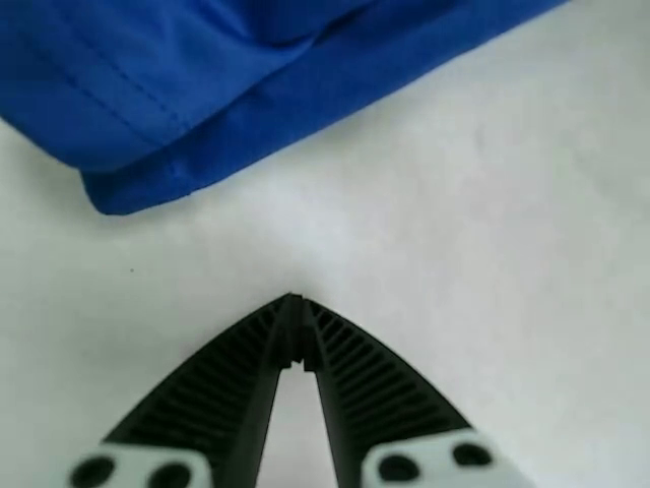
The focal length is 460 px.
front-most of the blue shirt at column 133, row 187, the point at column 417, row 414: point at column 417, row 414
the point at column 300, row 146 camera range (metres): 0.111
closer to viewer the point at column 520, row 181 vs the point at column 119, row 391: point at column 520, row 181
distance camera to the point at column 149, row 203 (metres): 0.115
